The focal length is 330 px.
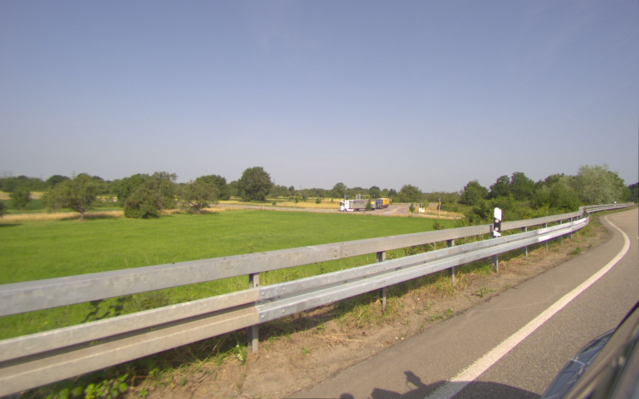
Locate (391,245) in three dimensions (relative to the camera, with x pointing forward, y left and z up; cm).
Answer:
(4509, -1040, -651)

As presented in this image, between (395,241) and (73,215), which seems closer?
(395,241)

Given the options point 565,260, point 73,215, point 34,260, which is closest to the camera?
point 565,260

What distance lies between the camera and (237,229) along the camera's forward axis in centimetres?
5772

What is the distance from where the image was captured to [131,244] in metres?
39.8

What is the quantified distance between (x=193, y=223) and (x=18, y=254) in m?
33.1

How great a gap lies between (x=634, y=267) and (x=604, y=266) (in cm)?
64

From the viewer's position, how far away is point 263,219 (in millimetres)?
76922

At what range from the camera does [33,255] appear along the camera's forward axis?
104ft

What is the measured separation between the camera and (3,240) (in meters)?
37.6

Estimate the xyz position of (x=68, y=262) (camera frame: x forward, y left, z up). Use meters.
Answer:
(29.11, 21.71, -5.66)

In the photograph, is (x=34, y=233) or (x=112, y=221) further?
(x=112, y=221)

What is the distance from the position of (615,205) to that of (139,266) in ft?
179

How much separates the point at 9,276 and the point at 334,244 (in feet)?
102

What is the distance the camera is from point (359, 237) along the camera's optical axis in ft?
168

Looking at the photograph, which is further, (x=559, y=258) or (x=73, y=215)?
(x=73, y=215)

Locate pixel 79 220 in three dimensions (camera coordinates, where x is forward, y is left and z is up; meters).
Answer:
(64.19, 45.75, -4.65)

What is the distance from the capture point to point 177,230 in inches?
2100

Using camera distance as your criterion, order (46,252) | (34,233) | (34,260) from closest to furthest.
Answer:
(34,260), (46,252), (34,233)

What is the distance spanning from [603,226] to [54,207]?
78.9 metres

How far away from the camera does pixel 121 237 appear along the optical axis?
145 ft

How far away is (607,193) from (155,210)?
86.8 m

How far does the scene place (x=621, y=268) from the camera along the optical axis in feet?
22.5
